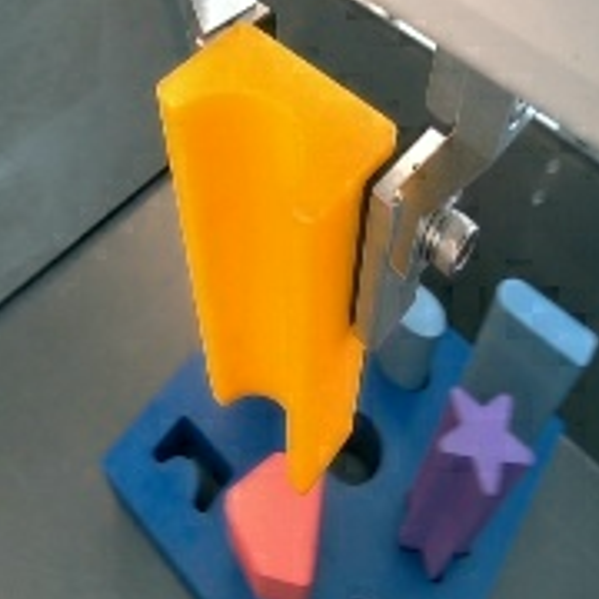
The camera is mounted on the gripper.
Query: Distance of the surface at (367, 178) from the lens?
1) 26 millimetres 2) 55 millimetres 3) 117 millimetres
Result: 3
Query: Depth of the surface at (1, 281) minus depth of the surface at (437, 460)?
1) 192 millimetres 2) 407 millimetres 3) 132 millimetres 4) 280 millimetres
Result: 1
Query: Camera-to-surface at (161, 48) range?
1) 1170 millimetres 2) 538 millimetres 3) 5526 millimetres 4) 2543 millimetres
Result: 2
